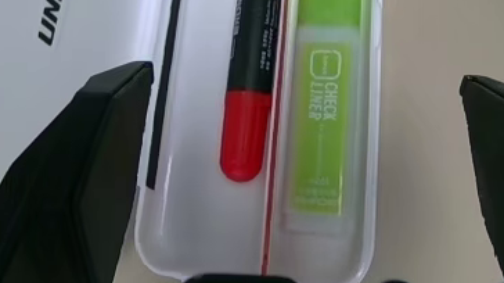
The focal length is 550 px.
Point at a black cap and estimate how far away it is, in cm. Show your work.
Pixel: (249, 57)
Opposite edges: (233, 31), (277, 37)
Size in pixels = sqrt((277 - 233)^2 + (37 - 31)^2) = 44 px
Physical size: about 1.8 cm
Depth = focal length * physical size / size in pixels = 550 * 1.8 / 44 = 22.5 cm
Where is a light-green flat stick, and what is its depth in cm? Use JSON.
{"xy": [326, 78], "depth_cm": 20.7}
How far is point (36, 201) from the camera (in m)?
0.08
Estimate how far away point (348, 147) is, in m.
0.20
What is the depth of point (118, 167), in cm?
9.8
